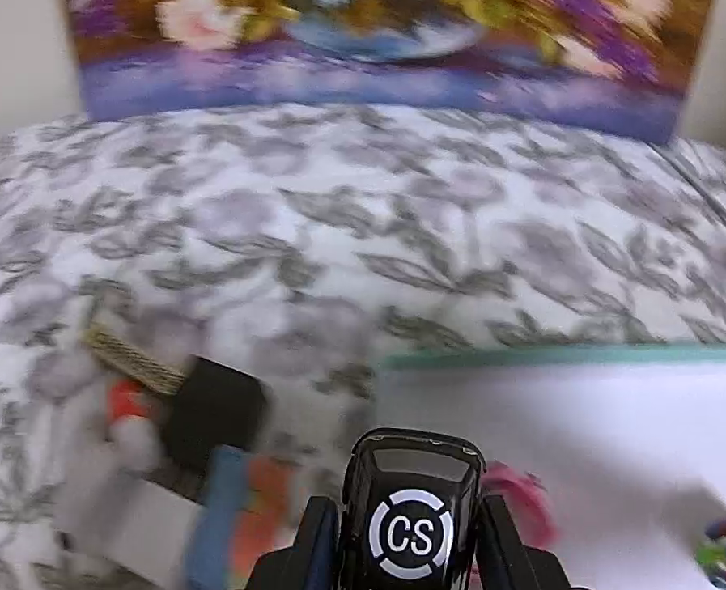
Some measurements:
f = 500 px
Give me the range from the camera to the leaf-patterned cloth at column 240, row 231. [m]
Answer: It's about 0.331 m away.
Is the black block more than 0.12 m from where the picture was taken? Yes or no?
Answer: yes
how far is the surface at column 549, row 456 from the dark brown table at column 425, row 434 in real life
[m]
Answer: I can't find the dark brown table in this picture.
Does the gap between the lens and the surface at column 54, row 151 exceed 0.3 m? Yes or no?
Answer: yes
